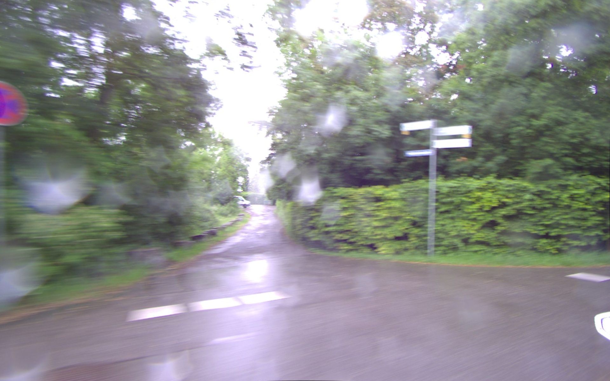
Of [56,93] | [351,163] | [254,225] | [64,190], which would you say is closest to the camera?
[56,93]

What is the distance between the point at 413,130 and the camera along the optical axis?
1088 cm

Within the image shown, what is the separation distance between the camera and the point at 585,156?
317 inches

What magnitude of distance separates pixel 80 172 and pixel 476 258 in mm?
8981

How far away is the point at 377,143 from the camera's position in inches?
436

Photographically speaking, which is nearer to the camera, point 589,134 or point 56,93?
point 56,93

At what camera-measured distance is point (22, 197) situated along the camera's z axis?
519cm

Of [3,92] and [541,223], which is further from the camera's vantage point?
[541,223]

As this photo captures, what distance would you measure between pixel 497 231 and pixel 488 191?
5.03 feet

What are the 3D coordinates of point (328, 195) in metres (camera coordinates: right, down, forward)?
(0.75, 0.07, 10.82)

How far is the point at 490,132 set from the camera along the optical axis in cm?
924

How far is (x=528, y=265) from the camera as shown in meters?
7.26

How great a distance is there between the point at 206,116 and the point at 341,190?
5.01m

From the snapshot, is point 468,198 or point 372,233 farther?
point 372,233

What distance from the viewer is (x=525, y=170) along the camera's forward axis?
8.61 meters

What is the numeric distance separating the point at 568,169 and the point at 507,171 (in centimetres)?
148

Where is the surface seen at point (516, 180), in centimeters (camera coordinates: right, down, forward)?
(560, -33, 838)

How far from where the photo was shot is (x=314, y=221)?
11.6 m

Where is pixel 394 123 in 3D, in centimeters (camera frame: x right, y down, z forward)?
(298, -230, 1073)

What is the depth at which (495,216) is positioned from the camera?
8.34 meters

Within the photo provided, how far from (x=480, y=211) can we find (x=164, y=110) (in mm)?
9293

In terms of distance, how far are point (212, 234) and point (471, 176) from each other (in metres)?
13.5

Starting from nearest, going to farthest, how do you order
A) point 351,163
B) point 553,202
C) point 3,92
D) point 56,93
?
point 3,92 → point 56,93 → point 553,202 → point 351,163
